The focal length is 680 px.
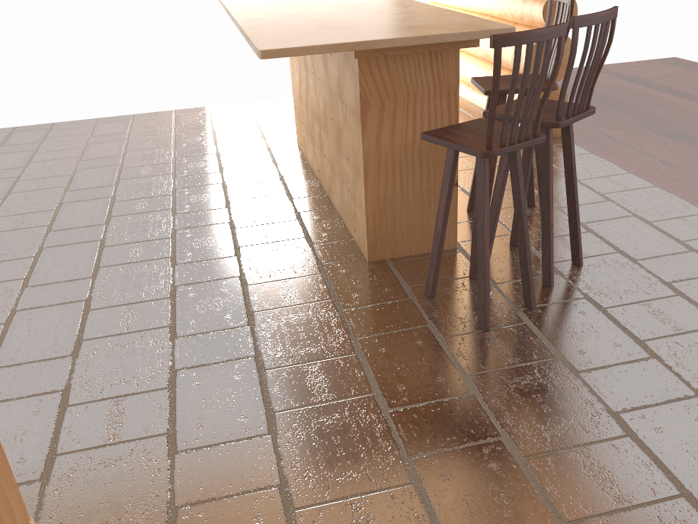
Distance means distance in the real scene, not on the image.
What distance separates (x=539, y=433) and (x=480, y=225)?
95cm

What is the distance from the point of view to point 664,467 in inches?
90.3

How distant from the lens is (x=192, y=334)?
3.25 m

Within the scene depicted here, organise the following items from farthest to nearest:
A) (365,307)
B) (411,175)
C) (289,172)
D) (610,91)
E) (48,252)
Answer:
1. (610,91)
2. (289,172)
3. (48,252)
4. (411,175)
5. (365,307)

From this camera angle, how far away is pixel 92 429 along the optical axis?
8.73 ft

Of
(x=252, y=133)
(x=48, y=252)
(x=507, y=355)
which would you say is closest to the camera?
(x=507, y=355)

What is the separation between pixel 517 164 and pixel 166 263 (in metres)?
2.11

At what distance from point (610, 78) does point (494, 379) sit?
609 cm

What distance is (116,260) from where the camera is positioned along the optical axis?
159 inches

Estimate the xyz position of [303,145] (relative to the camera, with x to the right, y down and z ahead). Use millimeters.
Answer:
(-380, -979, 5674)

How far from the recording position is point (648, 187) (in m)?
4.62

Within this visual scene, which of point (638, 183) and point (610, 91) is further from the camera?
point (610, 91)

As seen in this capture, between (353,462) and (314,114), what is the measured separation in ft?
10.1

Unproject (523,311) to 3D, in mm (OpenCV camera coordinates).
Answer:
(845, 239, 3257)

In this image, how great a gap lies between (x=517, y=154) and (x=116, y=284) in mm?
2261

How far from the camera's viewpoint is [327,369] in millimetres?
2923

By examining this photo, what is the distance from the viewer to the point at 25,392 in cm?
291

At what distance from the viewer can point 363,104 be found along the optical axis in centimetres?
344

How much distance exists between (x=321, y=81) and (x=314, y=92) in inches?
13.0

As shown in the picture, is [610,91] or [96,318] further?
[610,91]

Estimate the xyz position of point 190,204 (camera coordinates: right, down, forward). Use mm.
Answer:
(-1130, -407, 4822)

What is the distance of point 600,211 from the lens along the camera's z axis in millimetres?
4293

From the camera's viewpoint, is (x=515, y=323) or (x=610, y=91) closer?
(x=515, y=323)
